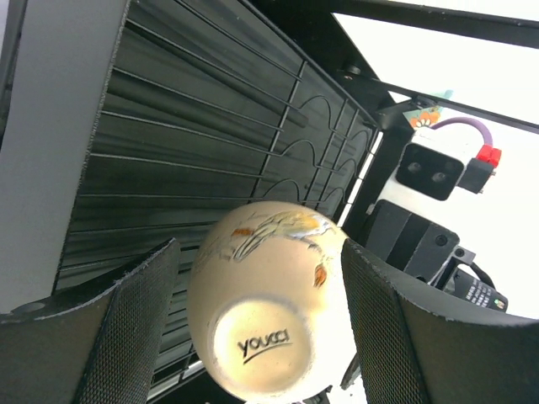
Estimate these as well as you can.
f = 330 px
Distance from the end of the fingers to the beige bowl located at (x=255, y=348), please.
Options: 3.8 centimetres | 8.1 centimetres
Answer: 3.8 centimetres
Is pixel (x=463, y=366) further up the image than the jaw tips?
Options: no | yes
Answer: no
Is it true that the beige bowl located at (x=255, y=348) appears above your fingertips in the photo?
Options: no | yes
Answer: no
